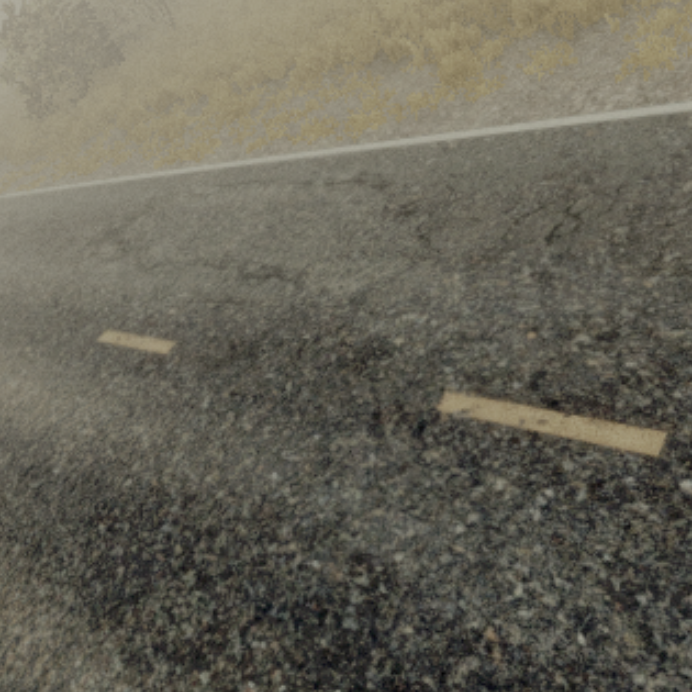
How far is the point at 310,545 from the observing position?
495 centimetres

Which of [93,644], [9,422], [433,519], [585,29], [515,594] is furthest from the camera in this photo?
[585,29]

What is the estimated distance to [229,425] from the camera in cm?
623

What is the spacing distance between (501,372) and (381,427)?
0.97m

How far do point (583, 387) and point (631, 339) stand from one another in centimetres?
48

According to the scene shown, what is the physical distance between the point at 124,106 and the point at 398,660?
51.3ft

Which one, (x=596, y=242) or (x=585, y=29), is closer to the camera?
(x=596, y=242)

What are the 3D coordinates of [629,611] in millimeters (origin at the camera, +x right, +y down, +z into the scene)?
(1410, 1342, 3801)

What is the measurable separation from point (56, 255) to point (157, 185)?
6.80 ft

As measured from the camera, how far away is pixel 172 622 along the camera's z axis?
200 inches

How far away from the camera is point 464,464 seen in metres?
4.84

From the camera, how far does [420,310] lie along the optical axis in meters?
6.12

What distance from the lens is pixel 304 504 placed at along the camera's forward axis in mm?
5229

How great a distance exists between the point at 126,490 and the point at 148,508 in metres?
0.42

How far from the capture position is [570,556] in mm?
4120

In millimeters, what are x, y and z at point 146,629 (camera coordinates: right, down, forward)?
(-1500, 2089, 5143)

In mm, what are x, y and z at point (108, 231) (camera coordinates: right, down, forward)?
(-3885, -1862, 10994)

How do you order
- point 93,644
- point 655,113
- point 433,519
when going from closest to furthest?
point 433,519 < point 93,644 < point 655,113

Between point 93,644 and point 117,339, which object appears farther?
point 117,339

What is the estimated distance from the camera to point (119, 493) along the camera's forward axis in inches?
248

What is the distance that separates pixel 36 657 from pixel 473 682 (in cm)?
359

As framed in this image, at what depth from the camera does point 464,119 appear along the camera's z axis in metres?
8.56

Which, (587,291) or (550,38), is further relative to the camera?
(550,38)
